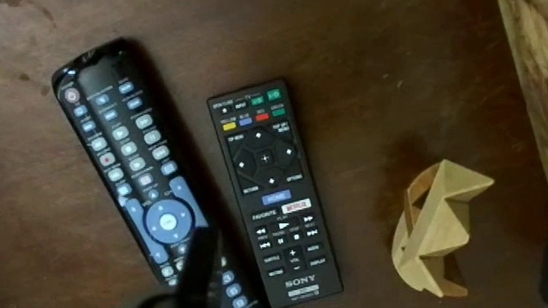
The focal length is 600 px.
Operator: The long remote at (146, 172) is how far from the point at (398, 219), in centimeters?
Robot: Around 15.0 centimeters, point to point.
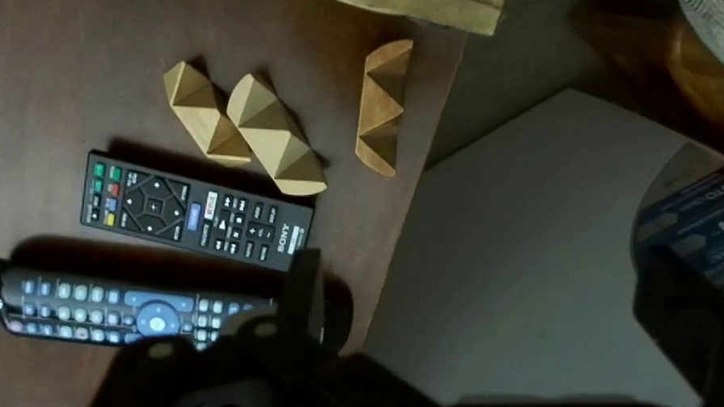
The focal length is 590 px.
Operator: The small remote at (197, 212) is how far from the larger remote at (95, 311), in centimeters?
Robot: Around 8.8 centimeters, point to point.
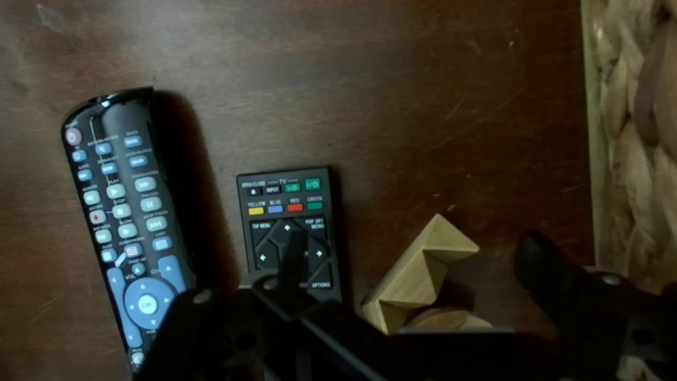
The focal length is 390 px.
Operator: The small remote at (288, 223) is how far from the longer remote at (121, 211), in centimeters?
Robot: Around 7.7 centimeters, point to point.
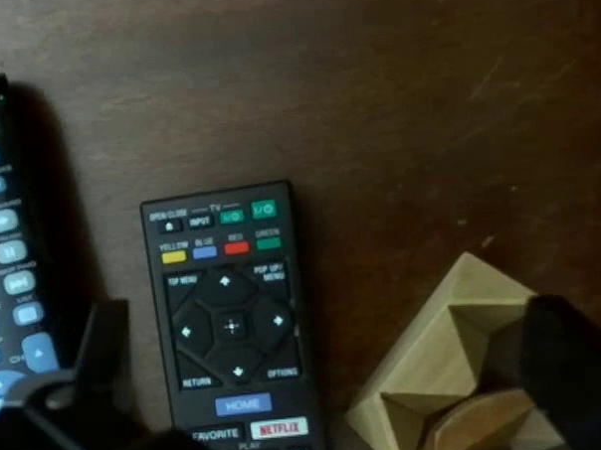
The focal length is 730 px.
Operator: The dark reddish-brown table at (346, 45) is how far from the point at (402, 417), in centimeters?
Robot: Around 11.2 centimeters, point to point.
